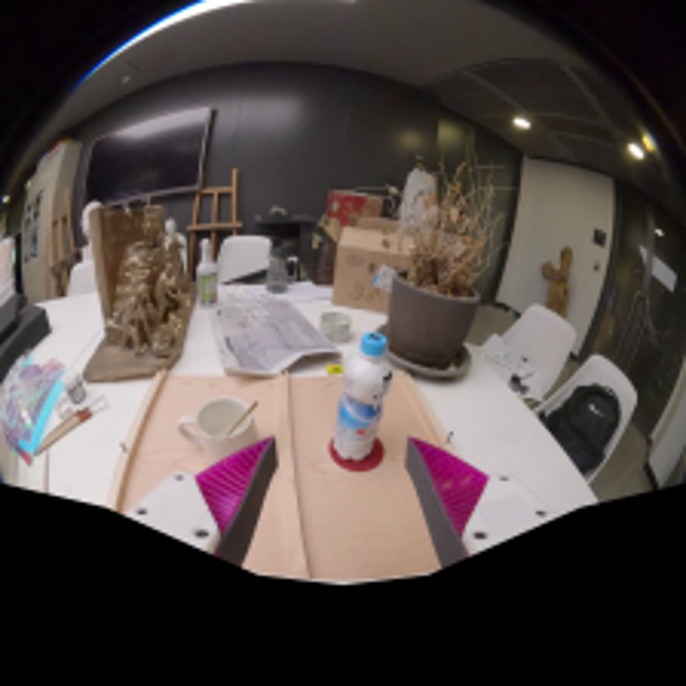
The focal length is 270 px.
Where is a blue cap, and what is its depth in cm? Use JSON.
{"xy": [372, 344], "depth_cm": 31.5}
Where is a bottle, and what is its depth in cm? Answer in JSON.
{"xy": [369, 375], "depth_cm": 32.0}
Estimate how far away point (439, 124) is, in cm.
207.0
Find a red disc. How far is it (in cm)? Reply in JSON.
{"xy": [372, 460], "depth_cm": 39.7}
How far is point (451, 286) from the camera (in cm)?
59.1
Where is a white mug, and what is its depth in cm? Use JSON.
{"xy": [228, 414], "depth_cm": 37.6}
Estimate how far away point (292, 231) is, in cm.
229.0
